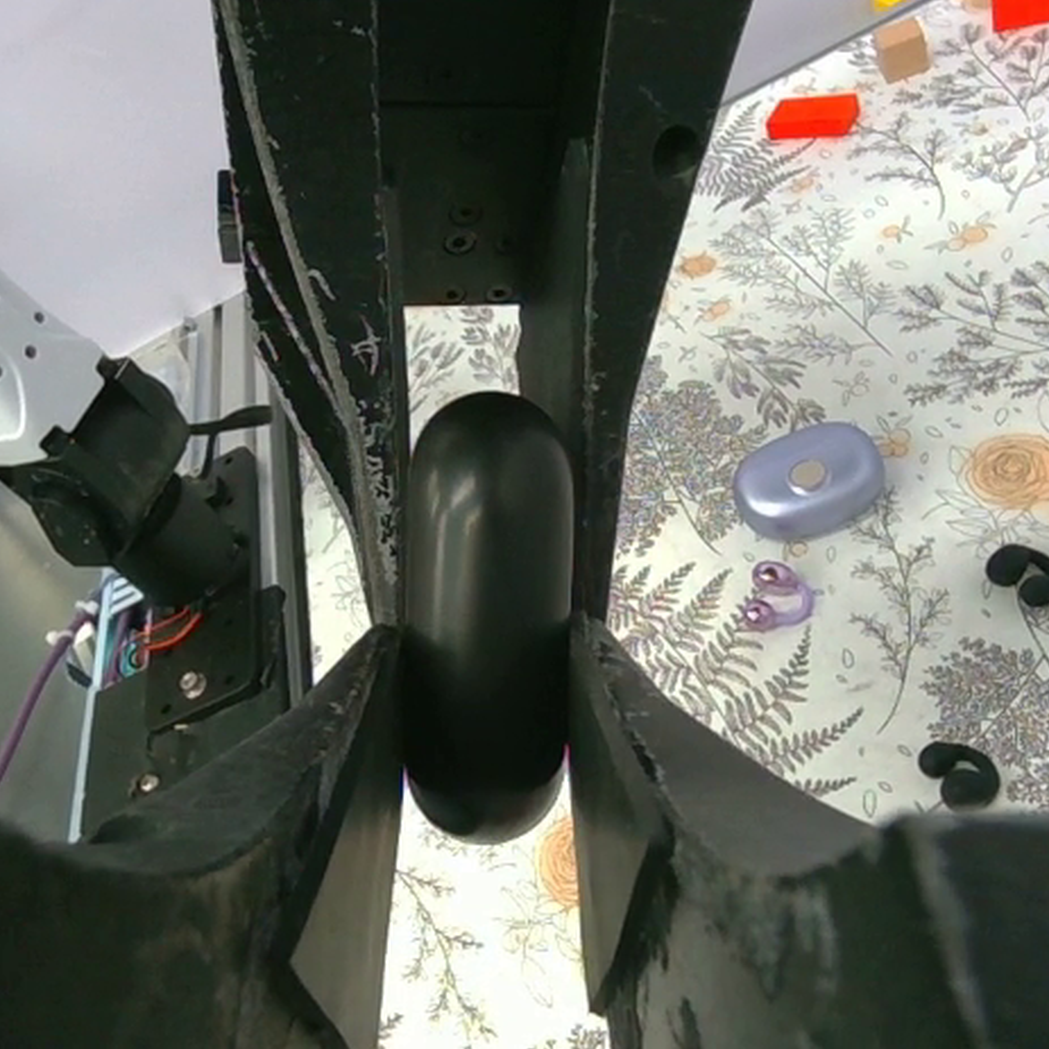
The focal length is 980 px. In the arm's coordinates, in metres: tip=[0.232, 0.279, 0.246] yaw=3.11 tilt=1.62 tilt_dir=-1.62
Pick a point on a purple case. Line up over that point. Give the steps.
Purple case: at (809, 476)
Where the gripper would land: (484, 641)
Offset right in the image ≈ 0.055 m
Offset up in the image ≈ 0.206 m
Image right, in the arm's axes = (cos(yaw), sin(yaw)) = (cos(3.11), sin(3.11)) = (-1.000, 0.032)
Image up, in the arm's axes = (-sin(yaw), cos(yaw)) = (-0.032, -1.000)
Move = offset right · image right + offset up · image up = 0.055 · (-1.000, 0.032) + 0.206 · (-0.032, -1.000) = (-0.062, -0.204) m
Goal = tip + move = (0.232, 0.279) + (-0.062, -0.204) = (0.170, 0.075) m
Distance to move = √((-0.062)² + (-0.204)²) = 0.213 m
Lined up before the move (within 0.02 m)? 0.213 ≥ 0.02, so no
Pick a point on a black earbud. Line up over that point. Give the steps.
Black earbud: at (1022, 567)
Where the gripper would land: (484, 641)
Offset right in the image ≈ 0.119 m
Offset up in the image ≈ 0.151 m
Image right, in the arm's axes = (cos(yaw), sin(yaw)) = (cos(3.11), sin(3.11)) = (-1.000, 0.032)
Image up, in the arm's axes = (-sin(yaw), cos(yaw)) = (-0.032, -1.000)
Move = offset right · image right + offset up · image up = 0.119 · (-1.000, 0.032) + 0.151 · (-0.032, -1.000) = (-0.124, -0.147) m
Goal = tip + move = (0.232, 0.279) + (-0.124, -0.147) = (0.108, 0.132) m
Distance to move = √((-0.124)² + (-0.147)²) = 0.192 m
Lined up before the move (within 0.02 m)? 0.192 ≥ 0.02, so no
